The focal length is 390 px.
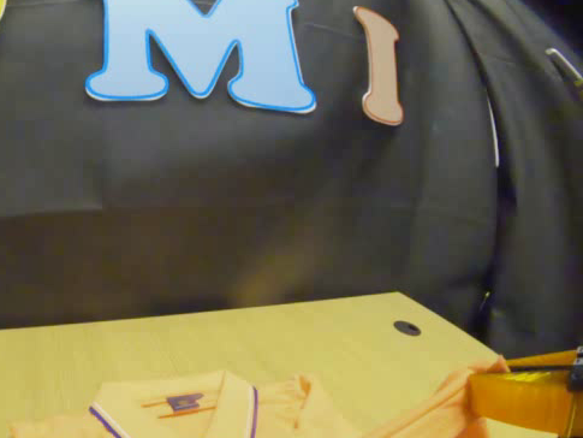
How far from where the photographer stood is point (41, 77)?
0.433m

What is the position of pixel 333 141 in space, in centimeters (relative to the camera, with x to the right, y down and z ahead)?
(9.0, -16.2, 71.5)

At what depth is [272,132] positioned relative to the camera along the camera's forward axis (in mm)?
641

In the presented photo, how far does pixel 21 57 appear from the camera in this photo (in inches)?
16.21

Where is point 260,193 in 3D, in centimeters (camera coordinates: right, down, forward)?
(-5.0, -4.7, 64.6)

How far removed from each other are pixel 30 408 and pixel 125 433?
0.120 metres

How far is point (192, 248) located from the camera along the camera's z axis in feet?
1.954

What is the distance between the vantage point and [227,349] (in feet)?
1.666

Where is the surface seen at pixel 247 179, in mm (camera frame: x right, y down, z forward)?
(-69, -71, 628)

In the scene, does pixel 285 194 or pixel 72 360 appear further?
pixel 285 194

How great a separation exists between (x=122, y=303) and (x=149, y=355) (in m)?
0.139

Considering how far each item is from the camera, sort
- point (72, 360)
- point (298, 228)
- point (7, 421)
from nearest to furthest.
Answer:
point (7, 421) < point (72, 360) < point (298, 228)

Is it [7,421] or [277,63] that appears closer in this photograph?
[7,421]

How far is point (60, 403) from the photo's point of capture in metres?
0.308

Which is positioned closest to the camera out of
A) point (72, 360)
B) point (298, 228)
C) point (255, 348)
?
point (72, 360)

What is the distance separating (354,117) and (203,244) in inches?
16.20

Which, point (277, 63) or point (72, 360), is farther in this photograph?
point (277, 63)

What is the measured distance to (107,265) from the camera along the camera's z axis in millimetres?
521

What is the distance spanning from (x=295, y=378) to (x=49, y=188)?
0.439 metres

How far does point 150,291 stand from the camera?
0.569 meters

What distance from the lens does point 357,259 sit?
808mm

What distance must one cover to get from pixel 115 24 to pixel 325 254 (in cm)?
57.1

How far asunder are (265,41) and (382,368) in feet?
1.964
